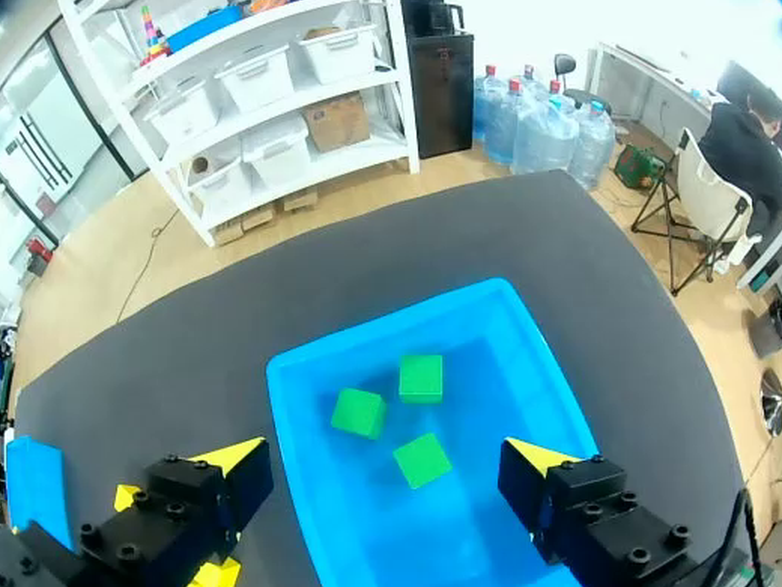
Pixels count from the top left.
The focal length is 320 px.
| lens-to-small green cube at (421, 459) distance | 7.5 inches. |
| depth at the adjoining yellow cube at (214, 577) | 6.5 inches. |
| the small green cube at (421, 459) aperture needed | 1.1 inches. |
